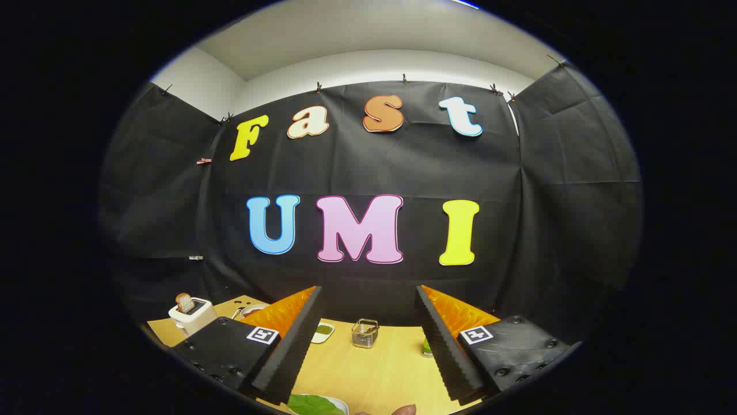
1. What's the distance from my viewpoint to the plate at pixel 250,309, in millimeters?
637 mm.
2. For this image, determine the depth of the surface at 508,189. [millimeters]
679 mm.
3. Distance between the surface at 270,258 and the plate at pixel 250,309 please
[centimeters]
32.1 cm.
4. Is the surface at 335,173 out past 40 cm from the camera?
Yes.
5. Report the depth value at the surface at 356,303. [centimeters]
71.8 cm.
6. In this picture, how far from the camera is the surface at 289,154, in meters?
0.813 m.
